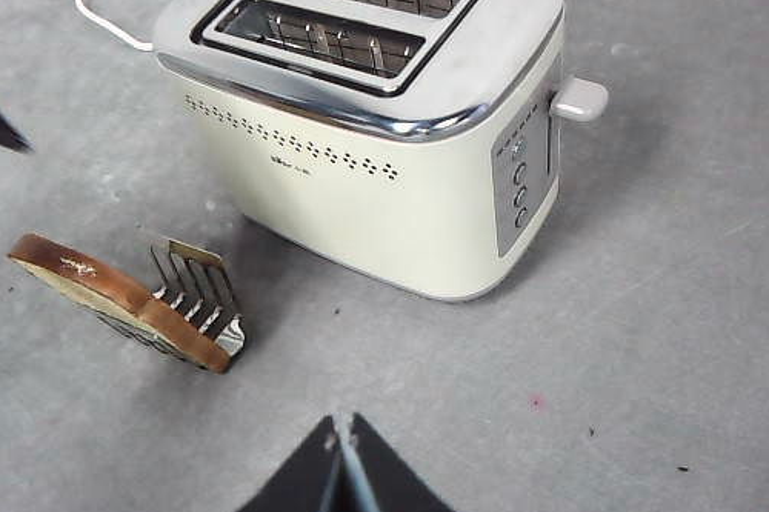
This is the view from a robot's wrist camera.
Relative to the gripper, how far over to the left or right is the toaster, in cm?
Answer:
1.0 to the right
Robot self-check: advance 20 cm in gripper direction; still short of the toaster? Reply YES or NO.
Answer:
YES
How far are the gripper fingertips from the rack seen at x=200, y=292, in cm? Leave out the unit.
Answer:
44.1
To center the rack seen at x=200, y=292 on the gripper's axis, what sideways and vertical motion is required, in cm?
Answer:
11.3 to the left; 12.2 down
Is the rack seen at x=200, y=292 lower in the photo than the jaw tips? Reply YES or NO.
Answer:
NO
